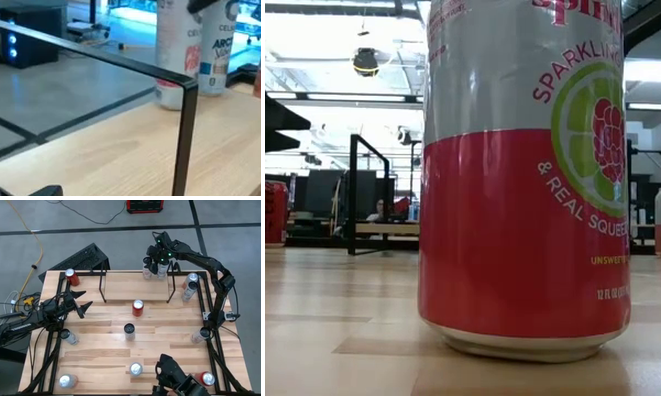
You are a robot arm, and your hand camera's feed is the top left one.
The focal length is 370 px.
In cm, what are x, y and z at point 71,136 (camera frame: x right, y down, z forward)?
(-6.3, 4.3, 40.8)

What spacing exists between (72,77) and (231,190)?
9.719ft

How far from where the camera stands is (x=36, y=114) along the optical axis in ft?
8.078

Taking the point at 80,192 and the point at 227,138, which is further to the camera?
the point at 227,138

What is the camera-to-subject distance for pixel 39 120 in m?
2.352

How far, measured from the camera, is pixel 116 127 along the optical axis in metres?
0.440

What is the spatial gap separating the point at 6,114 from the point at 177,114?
2108 millimetres

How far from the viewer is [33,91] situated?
2.846 m

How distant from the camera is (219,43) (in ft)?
1.726

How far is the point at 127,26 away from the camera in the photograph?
4164 millimetres

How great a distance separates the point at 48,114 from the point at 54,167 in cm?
217.6

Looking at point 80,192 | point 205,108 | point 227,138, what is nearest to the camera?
point 80,192

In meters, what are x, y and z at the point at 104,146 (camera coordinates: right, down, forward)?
(-0.027, 0.052, 0.399)

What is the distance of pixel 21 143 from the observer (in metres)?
2.075

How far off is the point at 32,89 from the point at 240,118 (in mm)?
2533

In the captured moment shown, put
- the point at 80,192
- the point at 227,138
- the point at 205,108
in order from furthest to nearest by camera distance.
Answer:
the point at 205,108, the point at 227,138, the point at 80,192

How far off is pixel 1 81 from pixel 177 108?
8.801 feet

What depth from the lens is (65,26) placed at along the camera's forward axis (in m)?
3.511

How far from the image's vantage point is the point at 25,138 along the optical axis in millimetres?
2153

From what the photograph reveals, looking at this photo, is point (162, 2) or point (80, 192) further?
point (162, 2)

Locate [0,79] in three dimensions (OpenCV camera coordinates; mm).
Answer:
(-1012, -135, 3025)

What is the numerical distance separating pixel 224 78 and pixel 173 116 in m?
0.129
